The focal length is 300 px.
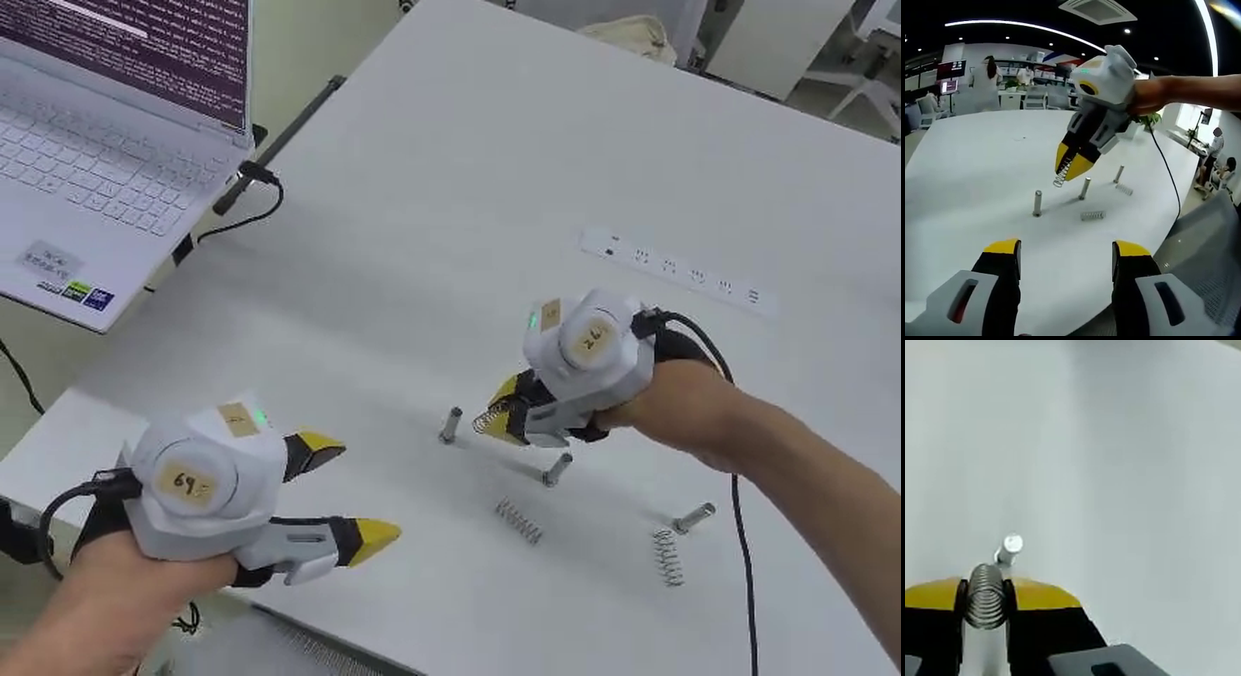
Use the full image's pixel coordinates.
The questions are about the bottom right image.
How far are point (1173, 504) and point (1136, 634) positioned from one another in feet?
0.418

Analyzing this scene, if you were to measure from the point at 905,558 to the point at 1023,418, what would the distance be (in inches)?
6.55

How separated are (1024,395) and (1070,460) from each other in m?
0.084

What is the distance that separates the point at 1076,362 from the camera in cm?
32.0

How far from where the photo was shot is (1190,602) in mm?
261

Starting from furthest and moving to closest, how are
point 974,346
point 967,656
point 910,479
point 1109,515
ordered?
point 974,346 → point 1109,515 → point 910,479 → point 967,656

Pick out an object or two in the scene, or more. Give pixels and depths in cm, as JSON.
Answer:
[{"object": "spring", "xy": [986, 595], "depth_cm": 11.0}]

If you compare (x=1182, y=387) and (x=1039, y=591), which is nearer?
(x=1039, y=591)

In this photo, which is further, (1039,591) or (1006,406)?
(1006,406)

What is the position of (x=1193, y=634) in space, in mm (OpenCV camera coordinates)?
(124, 123, 252)

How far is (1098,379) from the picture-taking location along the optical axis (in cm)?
32.1

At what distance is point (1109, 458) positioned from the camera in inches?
11.24

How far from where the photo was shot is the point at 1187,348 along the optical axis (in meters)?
0.411

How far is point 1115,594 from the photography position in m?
0.242

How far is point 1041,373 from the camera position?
29.9 cm

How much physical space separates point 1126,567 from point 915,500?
0.186 m

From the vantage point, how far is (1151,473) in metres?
0.294

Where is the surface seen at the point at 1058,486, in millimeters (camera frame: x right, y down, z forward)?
(-13, -19, 258)
